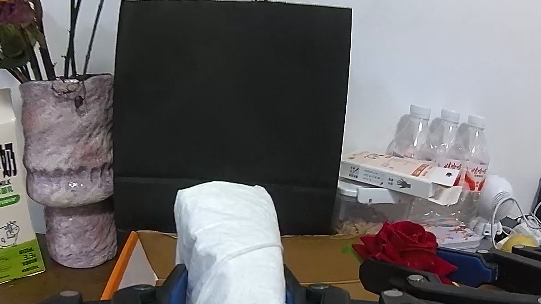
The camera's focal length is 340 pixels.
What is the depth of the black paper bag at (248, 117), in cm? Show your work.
Physical size ~ 25.0 cm
Edges: (113, 113), (344, 120)
Apparent size = sqrt((344 - 113)**2 + (120 - 113)**2) = 231 px
Depth = focal length * physical size / apparent size = 340 * 25.0 / 231 = 36.8 cm
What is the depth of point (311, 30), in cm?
31.4
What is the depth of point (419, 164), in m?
0.394
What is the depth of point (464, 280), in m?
0.148
